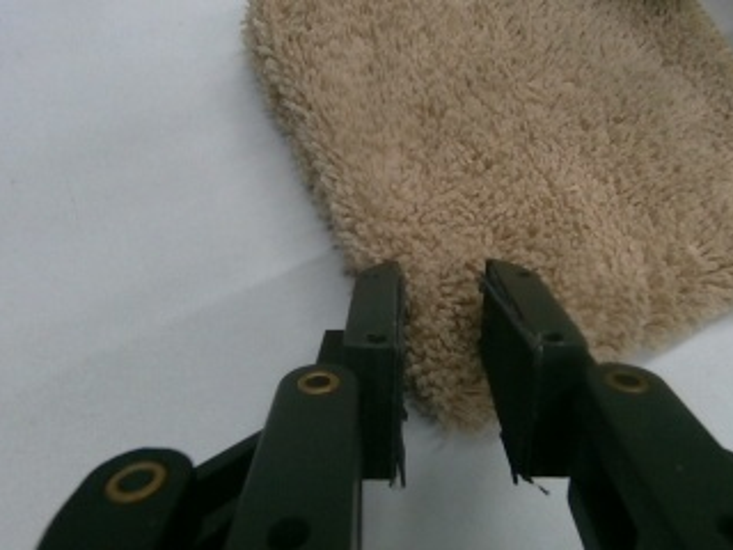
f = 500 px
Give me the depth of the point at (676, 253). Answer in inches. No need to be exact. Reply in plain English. The camera sees the point at (676, 253) at a depth of 4 inches.
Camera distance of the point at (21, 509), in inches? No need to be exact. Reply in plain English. By my estimate, the point at (21, 509) is 4 inches from the camera.
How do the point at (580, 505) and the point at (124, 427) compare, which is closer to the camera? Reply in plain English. The point at (580, 505) and the point at (124, 427) differ in depth, and the closer of them is the point at (580, 505).
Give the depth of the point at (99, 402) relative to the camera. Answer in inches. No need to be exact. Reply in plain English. The depth of the point at (99, 402) is 4 inches.
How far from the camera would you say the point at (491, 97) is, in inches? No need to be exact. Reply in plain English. Along the camera's viewing axis, the point at (491, 97) is 5 inches out.
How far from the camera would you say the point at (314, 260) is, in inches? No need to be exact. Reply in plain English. Measured from the camera, the point at (314, 260) is 5 inches away.
